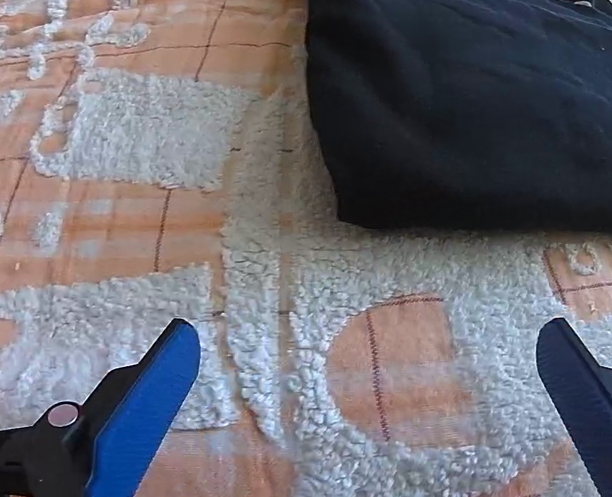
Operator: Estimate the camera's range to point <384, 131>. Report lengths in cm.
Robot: 15.8
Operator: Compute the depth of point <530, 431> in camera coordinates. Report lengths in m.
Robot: 0.124
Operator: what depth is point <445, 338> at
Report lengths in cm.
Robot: 14.5
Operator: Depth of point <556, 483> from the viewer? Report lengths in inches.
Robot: 4.4
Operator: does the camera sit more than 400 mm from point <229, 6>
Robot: no
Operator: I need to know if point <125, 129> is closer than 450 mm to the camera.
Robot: yes
